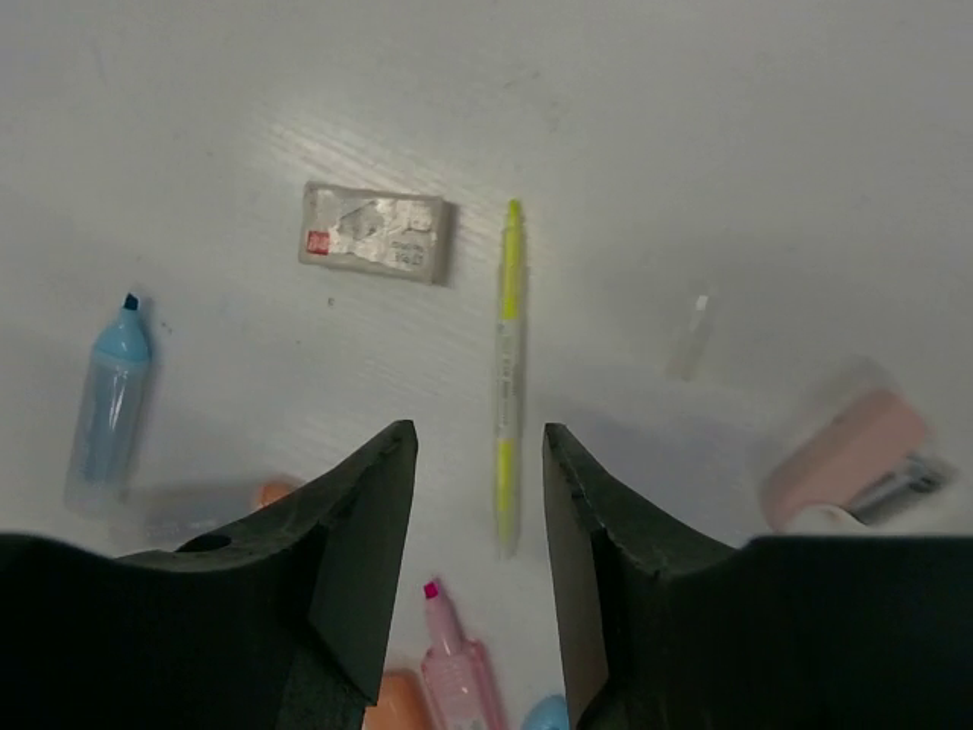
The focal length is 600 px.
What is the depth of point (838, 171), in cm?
21.2
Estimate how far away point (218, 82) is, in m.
0.238
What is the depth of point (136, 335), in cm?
25.2
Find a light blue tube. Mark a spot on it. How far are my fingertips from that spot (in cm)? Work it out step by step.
Where the fingertips would meet: pixel (476, 437), depth ≈ 14.9 cm
Light blue tube: pixel (107, 429), depth ≈ 26.0 cm
Forward = object depth − fingertip depth = 26.0 − 14.9 = 11.1 cm
Right of the fingertips ≈ -16.7 cm
Down from the fingertips ≈ 1.1 cm
Total distance = √(forward² + right² + down²) = √(11.1² + (-16.7)² + 1.1²) = 20.1 cm
